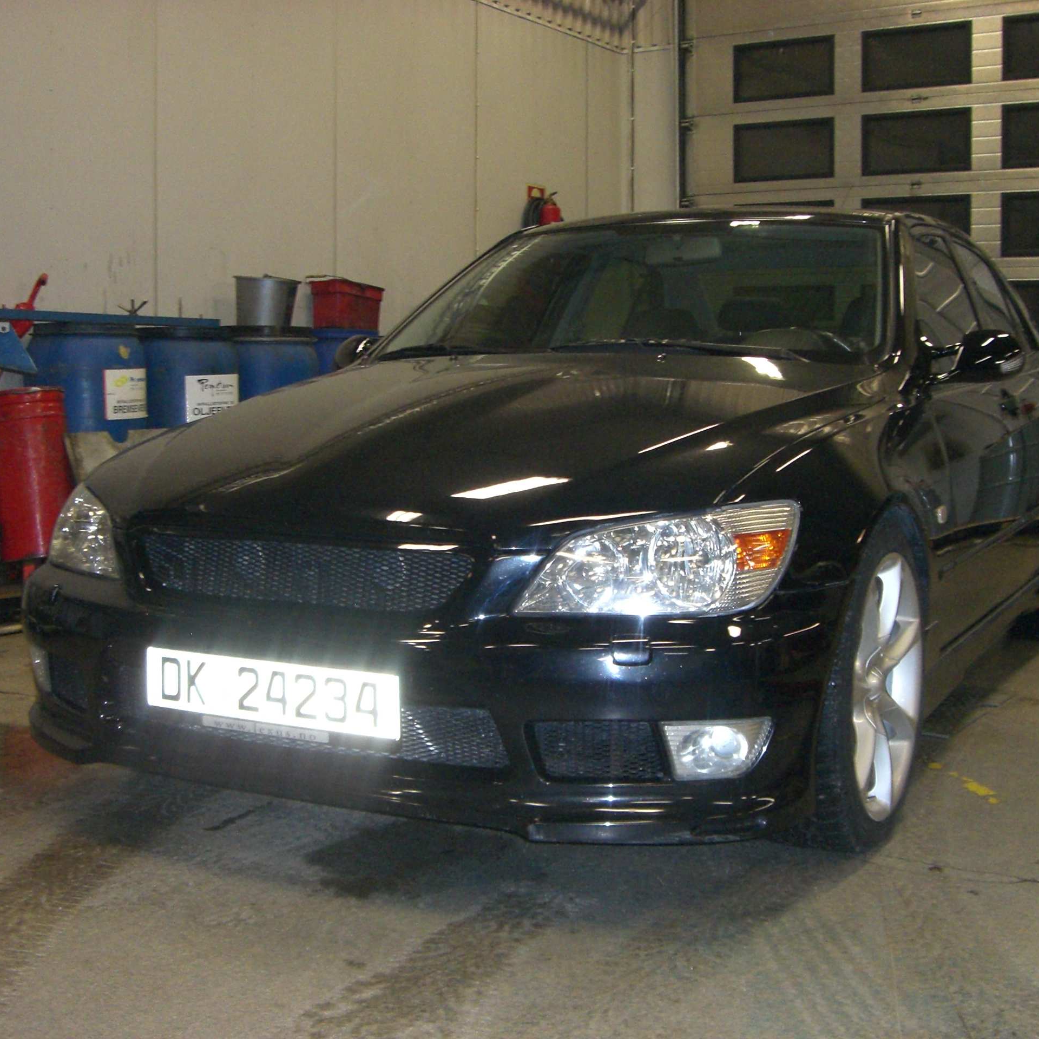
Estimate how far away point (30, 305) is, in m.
5.76
